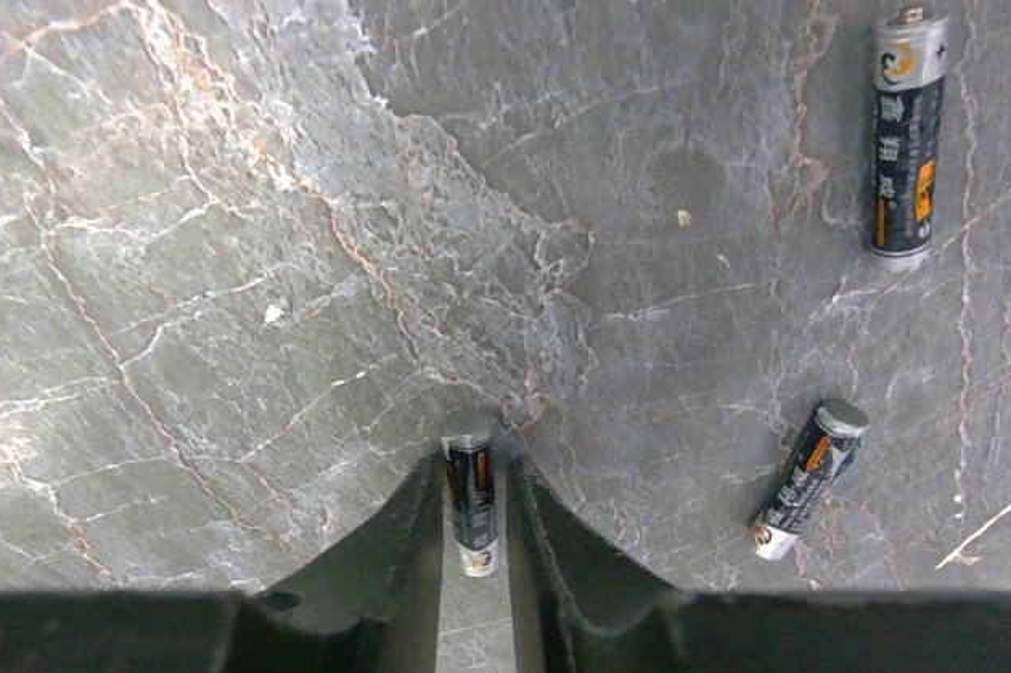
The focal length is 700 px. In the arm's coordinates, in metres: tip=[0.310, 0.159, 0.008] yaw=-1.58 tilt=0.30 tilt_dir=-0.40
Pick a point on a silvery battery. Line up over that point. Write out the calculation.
Silvery battery: at (828, 442)
Where the gripper would land: (474, 465)
Gap right in the picture ≈ 0.075 m
Gap up in the picture ≈ 0.006 m
Picture right, in the arm's axes = (cos(yaw), sin(yaw)) = (cos(-1.58), sin(-1.58)) = (-0.009, -1.000)
Picture up, in the arm's axes = (-sin(yaw), cos(yaw)) = (1.000, -0.009)
Move = gap right · picture right + gap up · picture up = 0.075 · (-0.009, -1.000) + 0.006 · (1.000, -0.009) = (0.005, -0.075) m
New position = tip + move = (0.310, 0.159) + (0.005, -0.075) = (0.315, 0.084) m
Length of the move = √(0.005² + (-0.075)²) = 0.075 m
Lined up before moving (within 0.02 m)? 0.075 ≥ 0.02, so no
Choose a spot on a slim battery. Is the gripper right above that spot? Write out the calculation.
Slim battery: at (908, 65)
Where the gripper would land: (474, 465)
Gap right in the picture ≈ 0.065 m
Gap up in the picture ≈ 0.080 m
Picture right, in the arm's axes = (cos(yaw), sin(yaw)) = (cos(-1.58), sin(-1.58)) = (-0.009, -1.000)
Picture up, in the arm's axes = (-sin(yaw), cos(yaw)) = (1.000, -0.009)
Move = gap right · picture right + gap up · picture up = 0.065 · (-0.009, -1.000) + 0.080 · (1.000, -0.009) = (0.079, -0.066) m
New position = tip + move = (0.310, 0.159) + (0.079, -0.066) = (0.389, 0.093) m
Length of the move = √(0.079² + (-0.066)²) = 0.103 m
Lined up (within 0.02 m)? 0.103 ≥ 0.02, so no
